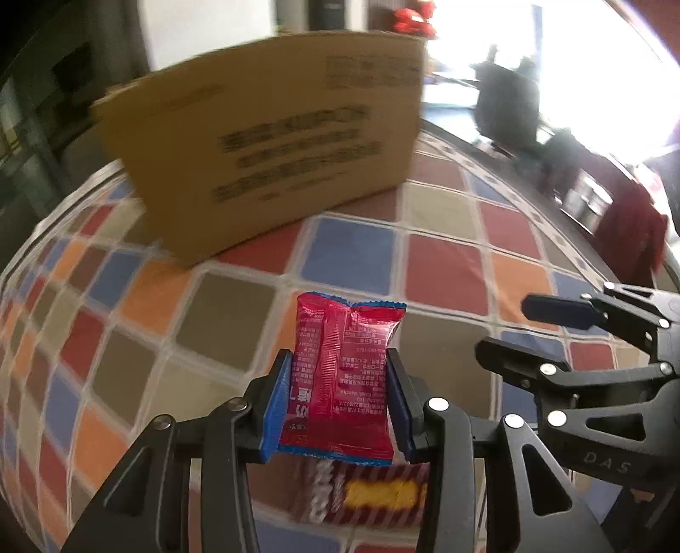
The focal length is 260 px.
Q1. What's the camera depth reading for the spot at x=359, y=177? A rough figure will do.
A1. Maybe 20 cm.

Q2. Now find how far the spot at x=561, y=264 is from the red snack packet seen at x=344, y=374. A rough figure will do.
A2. It comes to 25 cm.

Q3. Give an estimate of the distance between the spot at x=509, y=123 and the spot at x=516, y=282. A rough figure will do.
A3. It comes to 121 cm.

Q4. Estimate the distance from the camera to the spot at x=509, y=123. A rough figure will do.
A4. Maybe 84 cm.

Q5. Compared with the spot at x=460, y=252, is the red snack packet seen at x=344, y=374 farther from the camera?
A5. nope

